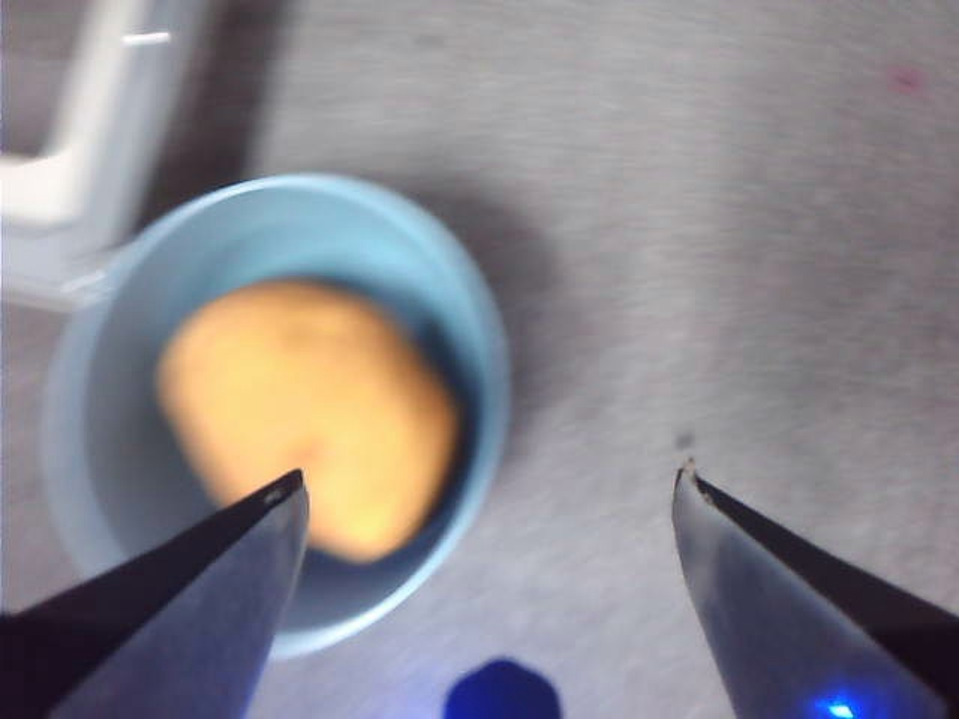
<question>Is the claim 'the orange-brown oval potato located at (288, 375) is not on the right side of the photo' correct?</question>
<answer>yes</answer>
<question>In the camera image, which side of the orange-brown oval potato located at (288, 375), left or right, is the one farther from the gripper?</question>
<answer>left</answer>
